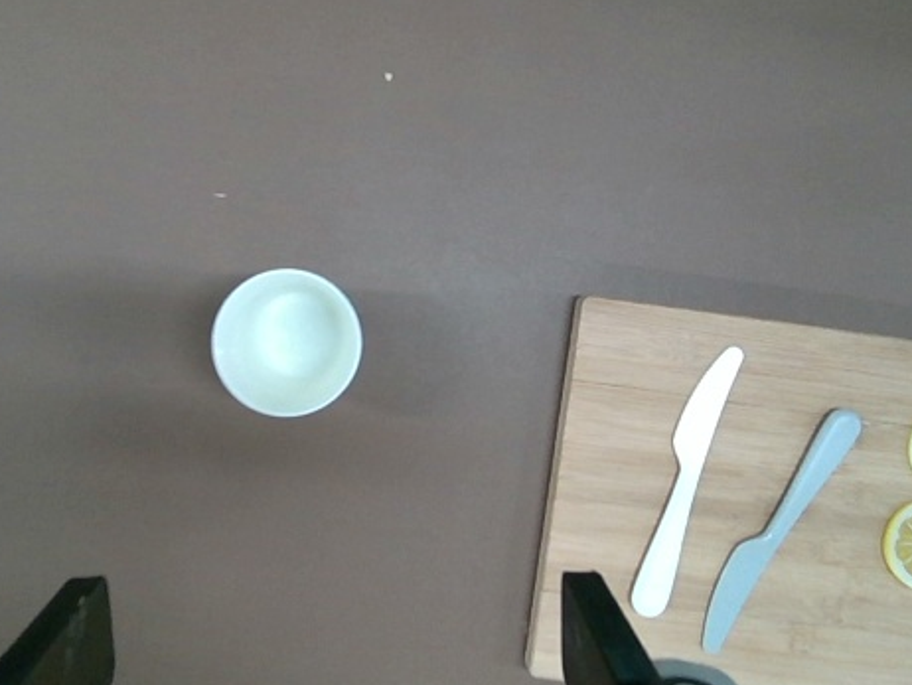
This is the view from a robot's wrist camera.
Prompt: To get the tool pointing straight at the wooden cutting board located at (830, 630), which way do I go and by how much? Report lengths in m. Answer in a sentence.
Response: Slide 0.291 m right and 0.176 m down.

Prompt: Left or right: where is the white plastic knife located at (699, 419) relative to the jaws? Tell me briefly.
Response: right

Prompt: What's the camera's distance to the white plastic knife located at (699, 419)? Report lengths in m. Tell me briefly.
Response: About 0.466 m.

